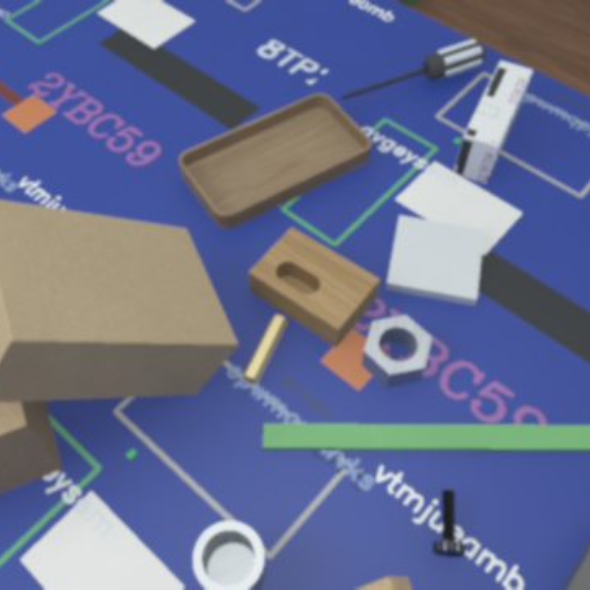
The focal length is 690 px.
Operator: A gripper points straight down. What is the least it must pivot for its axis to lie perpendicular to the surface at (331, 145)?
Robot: 0 degrees
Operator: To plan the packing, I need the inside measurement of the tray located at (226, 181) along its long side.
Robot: 11.1 cm
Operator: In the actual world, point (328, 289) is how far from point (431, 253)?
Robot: 7.2 cm
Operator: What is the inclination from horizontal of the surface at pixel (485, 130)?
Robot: 0 degrees
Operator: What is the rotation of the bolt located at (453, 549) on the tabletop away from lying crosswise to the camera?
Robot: 84 degrees
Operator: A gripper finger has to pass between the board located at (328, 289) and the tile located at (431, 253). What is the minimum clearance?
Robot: 0.8 cm
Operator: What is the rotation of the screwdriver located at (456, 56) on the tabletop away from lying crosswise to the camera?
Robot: 25 degrees
